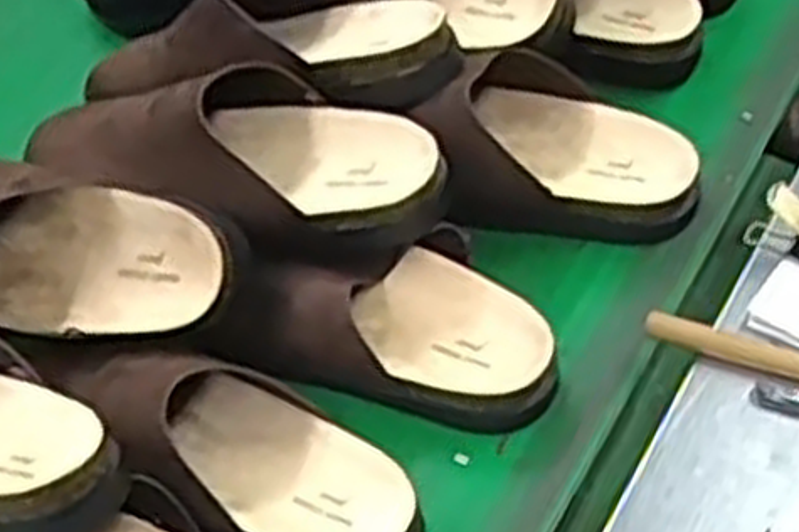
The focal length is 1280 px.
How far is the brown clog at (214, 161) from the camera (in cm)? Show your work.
Edge pixels: (83, 104), (432, 232)
Real span ≈ 23.3 cm
Span in the image = sqrt((432 - 83)^2 + (232 - 104)^2) = 372 px
Depth = focal length * real span / span in the image = 1280 * 23.3 / 372 = 80.2 cm
